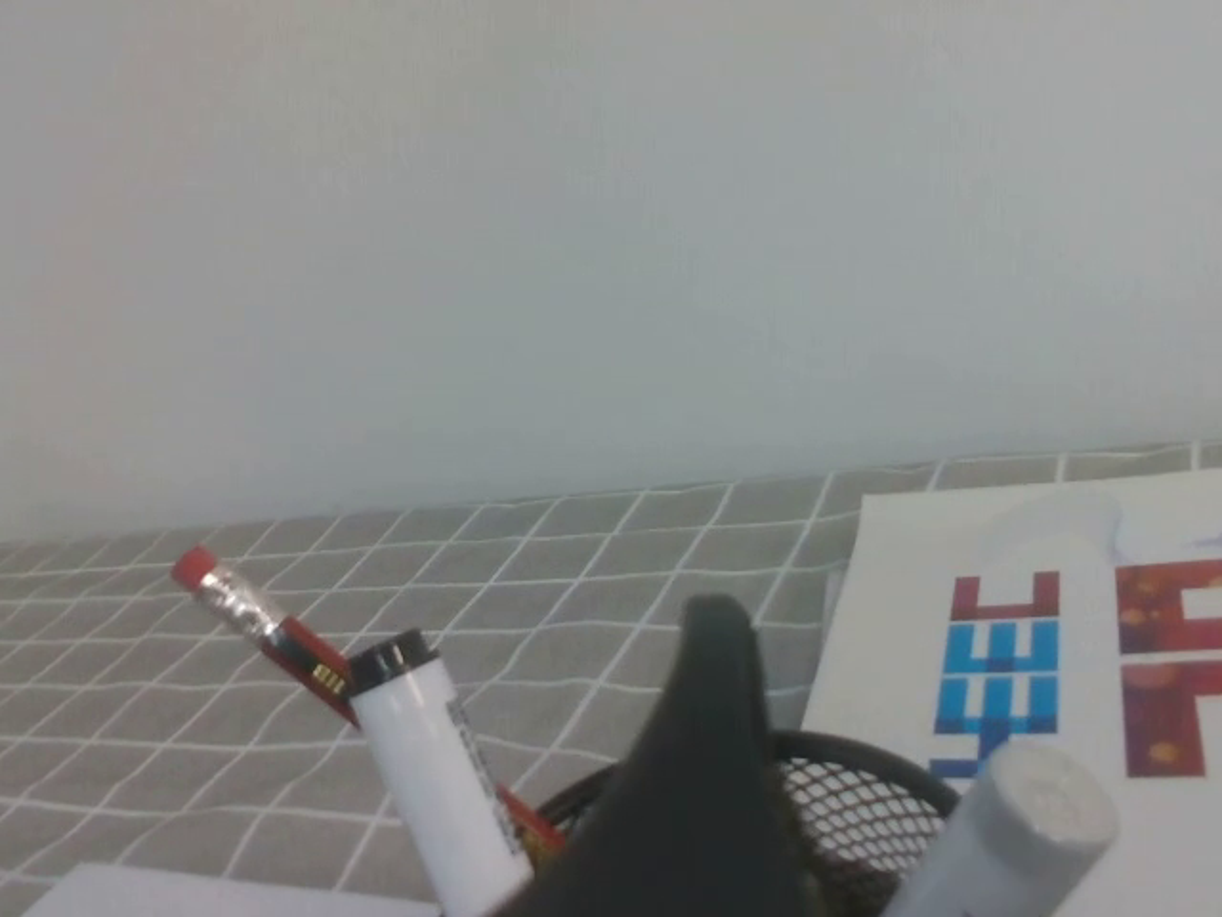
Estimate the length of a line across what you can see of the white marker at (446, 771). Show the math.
Real span ≈ 1.4 cm
Edge pixels: (392, 795), (479, 757)
Span in the image = √((479 − 392)² + (795 − 757)²) = 95 px
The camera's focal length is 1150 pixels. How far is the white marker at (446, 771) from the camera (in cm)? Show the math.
Distance = focal length × real span / span in the image = 1150 × 1.4 / 95 = 16.9 cm
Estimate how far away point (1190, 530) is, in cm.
38.2
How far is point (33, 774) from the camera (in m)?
0.489
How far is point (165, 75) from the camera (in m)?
0.566
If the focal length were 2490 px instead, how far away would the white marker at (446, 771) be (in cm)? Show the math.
Distance = focal length × real span / span in the image = 2490 × 1.4 / 95 = 36.7 cm
